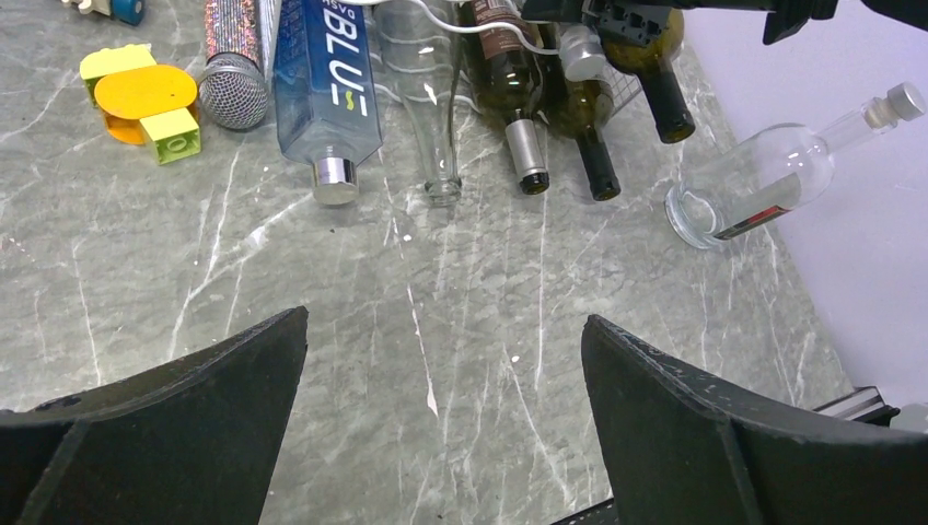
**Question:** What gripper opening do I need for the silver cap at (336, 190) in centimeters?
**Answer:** 2.9 cm.

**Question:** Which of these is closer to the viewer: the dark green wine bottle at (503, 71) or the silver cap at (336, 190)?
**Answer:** The silver cap.

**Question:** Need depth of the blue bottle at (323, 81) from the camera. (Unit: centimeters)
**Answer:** 34.1 cm.

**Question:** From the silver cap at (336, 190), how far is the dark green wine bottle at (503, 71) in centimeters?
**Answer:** 21.5 cm.

